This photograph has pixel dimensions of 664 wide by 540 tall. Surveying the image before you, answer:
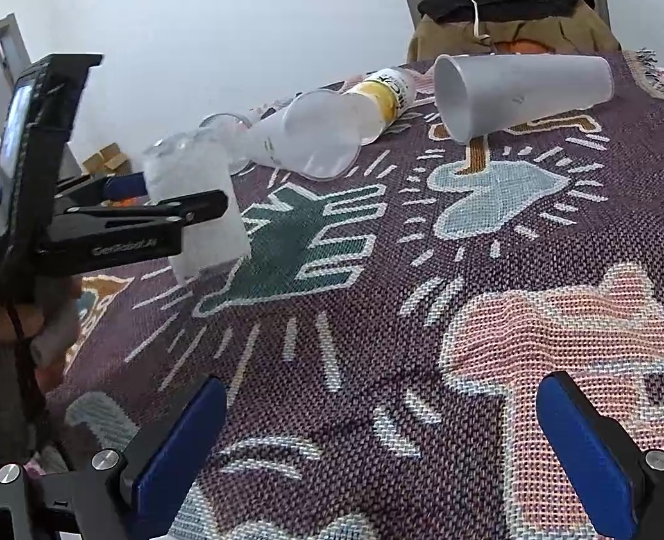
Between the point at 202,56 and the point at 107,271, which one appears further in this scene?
the point at 202,56

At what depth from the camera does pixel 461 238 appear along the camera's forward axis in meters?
0.235

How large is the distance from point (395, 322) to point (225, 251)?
136 mm

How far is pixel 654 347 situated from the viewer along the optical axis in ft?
0.415

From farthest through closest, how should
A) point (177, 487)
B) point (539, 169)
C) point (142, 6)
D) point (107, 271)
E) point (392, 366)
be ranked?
point (142, 6) > point (107, 271) > point (539, 169) > point (392, 366) > point (177, 487)

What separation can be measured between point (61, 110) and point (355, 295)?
0.602ft

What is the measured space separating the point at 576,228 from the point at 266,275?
0.677 ft

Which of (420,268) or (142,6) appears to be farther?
(142,6)

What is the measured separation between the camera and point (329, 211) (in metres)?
0.323

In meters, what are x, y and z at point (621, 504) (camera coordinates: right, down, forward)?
(0.056, 0.048, 0.052)

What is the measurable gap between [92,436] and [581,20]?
115.3 cm

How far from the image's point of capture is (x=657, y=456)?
56 millimetres

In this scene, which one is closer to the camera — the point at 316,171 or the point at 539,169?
the point at 539,169

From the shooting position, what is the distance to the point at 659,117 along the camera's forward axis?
0.827 feet

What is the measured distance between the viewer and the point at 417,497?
0.126 m

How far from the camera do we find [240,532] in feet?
0.445

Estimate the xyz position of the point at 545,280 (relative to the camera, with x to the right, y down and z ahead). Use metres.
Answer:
(0.108, 0.006, 0.180)

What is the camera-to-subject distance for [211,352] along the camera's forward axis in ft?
0.771

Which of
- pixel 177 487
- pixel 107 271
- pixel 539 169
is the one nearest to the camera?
pixel 177 487

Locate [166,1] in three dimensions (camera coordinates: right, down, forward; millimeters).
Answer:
(-947, -1426, 1644)

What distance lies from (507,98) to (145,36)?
229.2 centimetres

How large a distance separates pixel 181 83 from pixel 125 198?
2.098 metres

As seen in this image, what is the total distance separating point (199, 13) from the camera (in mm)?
1665
